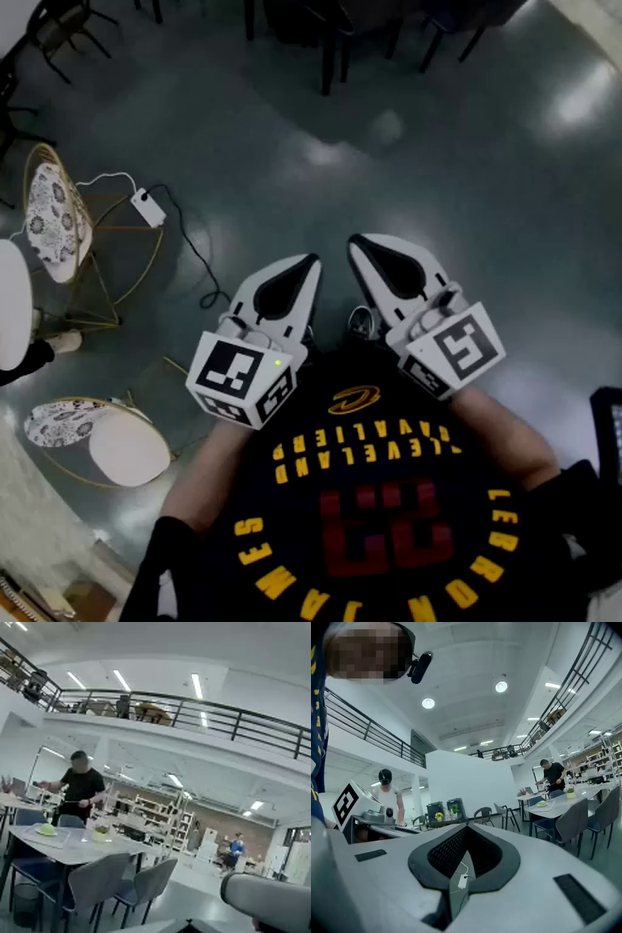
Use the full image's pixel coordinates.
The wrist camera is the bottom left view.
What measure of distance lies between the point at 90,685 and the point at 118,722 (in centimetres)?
538.3

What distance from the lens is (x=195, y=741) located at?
3.69 metres

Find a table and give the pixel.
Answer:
(80, 842)

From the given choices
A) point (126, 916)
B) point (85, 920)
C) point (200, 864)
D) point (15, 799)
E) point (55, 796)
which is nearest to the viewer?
point (126, 916)

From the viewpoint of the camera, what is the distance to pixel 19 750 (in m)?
6.23

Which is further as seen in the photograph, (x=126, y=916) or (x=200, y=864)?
(x=200, y=864)

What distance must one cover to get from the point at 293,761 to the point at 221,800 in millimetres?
3538

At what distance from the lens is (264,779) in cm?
336.8

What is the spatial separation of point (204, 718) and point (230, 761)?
1182 millimetres

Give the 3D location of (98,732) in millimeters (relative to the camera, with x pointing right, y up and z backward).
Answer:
(-1304, 1054, -4664)

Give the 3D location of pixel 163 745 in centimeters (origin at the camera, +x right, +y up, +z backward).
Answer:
(15.9, 63.0, -396.0)

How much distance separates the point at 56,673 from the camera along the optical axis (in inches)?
318.26

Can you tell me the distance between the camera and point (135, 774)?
4120 millimetres

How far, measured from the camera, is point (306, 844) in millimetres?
3338

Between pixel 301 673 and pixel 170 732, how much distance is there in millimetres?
3214

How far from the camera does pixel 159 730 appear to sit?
399.2cm

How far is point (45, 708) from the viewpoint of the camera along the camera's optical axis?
5709mm

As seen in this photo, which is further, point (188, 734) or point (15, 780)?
point (188, 734)
